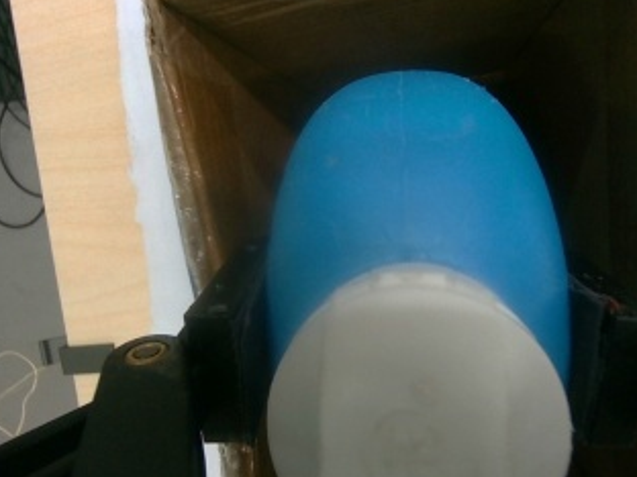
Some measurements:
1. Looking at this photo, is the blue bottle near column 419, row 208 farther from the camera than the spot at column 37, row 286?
No.
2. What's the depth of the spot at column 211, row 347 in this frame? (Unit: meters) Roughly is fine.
Roughly 0.07 meters.
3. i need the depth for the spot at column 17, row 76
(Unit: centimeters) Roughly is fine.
Roughly 110 centimeters.
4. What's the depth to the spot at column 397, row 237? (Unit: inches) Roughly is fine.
Roughly 3 inches.
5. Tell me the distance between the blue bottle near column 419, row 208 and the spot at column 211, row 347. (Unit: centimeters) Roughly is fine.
Roughly 4 centimeters.
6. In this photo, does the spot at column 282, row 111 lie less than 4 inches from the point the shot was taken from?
No.
